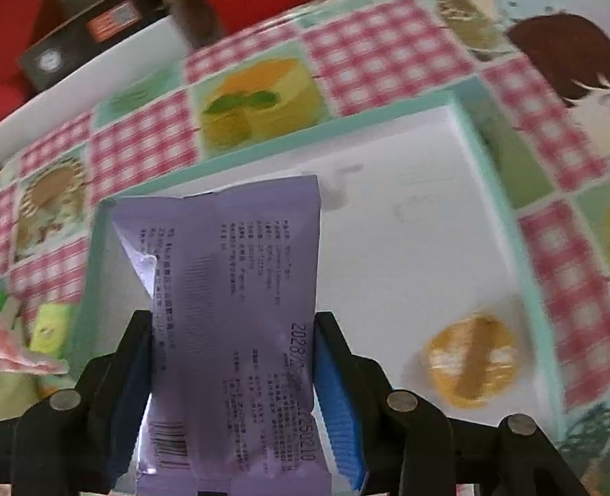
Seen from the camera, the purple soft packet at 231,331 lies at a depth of 0.109 m.
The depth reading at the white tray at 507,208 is 0.222 m.
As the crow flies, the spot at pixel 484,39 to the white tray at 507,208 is 0.181 m.
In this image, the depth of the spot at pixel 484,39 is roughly 0.307 m.
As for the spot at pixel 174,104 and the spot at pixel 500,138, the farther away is the spot at pixel 174,104.
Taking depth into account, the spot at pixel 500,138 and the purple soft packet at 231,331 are 0.250 m apart.
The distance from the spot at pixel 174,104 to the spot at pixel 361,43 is 0.191 m.
